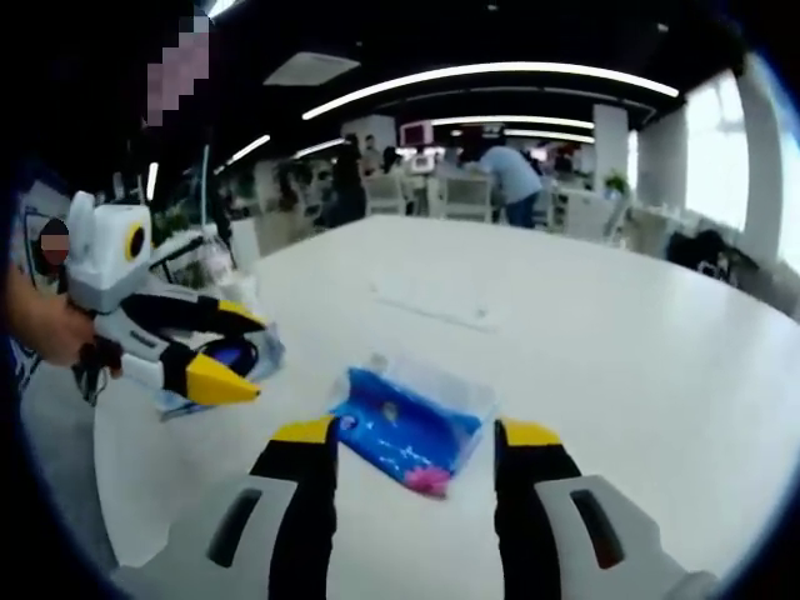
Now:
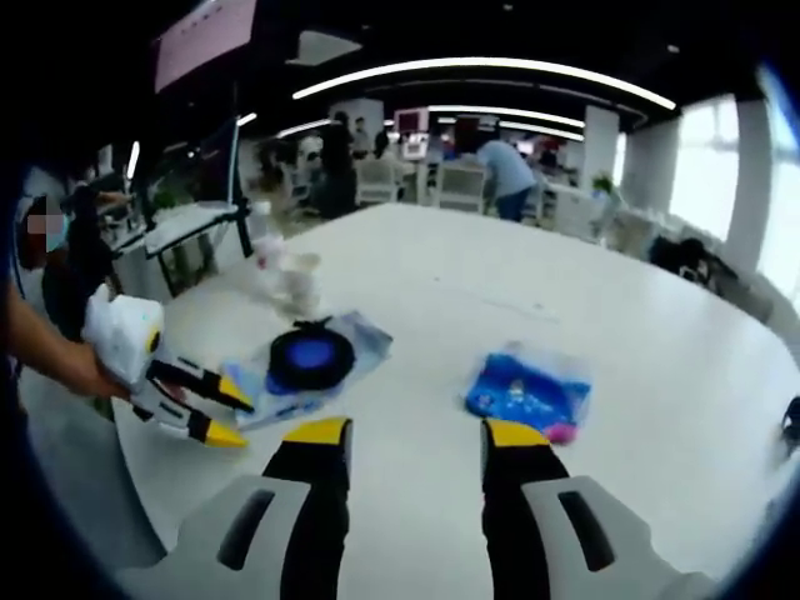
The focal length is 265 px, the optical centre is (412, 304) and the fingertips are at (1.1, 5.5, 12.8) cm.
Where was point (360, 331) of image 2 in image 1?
[267, 341]
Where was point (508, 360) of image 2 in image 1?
[371, 378]
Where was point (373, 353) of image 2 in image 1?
[270, 362]
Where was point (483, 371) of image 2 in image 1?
[349, 388]
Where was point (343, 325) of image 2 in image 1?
[258, 335]
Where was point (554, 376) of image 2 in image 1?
[435, 404]
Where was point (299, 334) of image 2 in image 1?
[220, 343]
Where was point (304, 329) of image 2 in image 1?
[227, 338]
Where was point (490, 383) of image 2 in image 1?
[359, 402]
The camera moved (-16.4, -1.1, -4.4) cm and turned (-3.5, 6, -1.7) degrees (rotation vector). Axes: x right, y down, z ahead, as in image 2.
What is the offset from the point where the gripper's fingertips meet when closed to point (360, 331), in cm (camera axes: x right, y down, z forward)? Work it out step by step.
Match in image 1: (267, 341)
Lens distortion: too large to triangulate
Estimated depth ≈ 35.0 cm
Right of the camera = (x − centre x) × depth / focal length = (360 − 412) × 35.0 / 265 = -6.9 cm
Down from the camera = (y − centre y) × depth / focal length = (331 − 304) × 35.0 / 265 = 3.6 cm
Offset = (right, down, depth) − fingertips = (-6.9, 3.6, 35.0) − (1.1, 5.5, 12.8) = (-8.0, -1.9, 22.2) cm
Would closing now pinch that exact spot? no
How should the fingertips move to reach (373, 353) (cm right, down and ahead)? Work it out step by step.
Match in image 1: (270, 362)
Lens distortion: too large to triangulate
Estimated depth ≈ 32.6 cm
Right of the camera = (x − centre x) × depth / focal length = (373 − 412) × 32.6 / 265 = -4.8 cm
Down from the camera = (y − centre y) × depth / focal length = (353 − 304) × 32.6 / 265 = 6.0 cm
Offset = (right, down, depth) − fingertips = (-4.8, 6.0, 32.6) − (1.1, 5.5, 12.8) = (-5.9, 0.5, 19.8) cm
Would closing now pinch that exact spot? no
